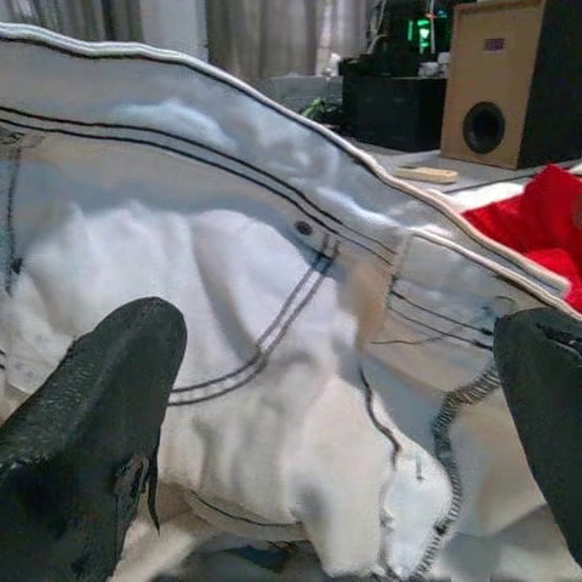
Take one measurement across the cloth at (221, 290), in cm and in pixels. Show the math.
Actual span ~ 19.8 cm
Endpoints: (186, 555), (249, 90)
Span in pixels = sqrt((249 - 186)**2 + (555 - 90)**2) = 469 px
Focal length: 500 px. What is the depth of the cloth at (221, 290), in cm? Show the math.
Depth = focal length * actual span / span in pixels = 500 * 19.8 / 469 = 21.1 cm
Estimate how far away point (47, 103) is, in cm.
16.1
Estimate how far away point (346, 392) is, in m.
0.22
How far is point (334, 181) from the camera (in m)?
0.21
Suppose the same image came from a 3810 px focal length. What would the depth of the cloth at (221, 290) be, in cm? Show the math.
Depth = focal length * actual span / span in pixels = 3810 * 19.8 / 469 = 160.8 cm
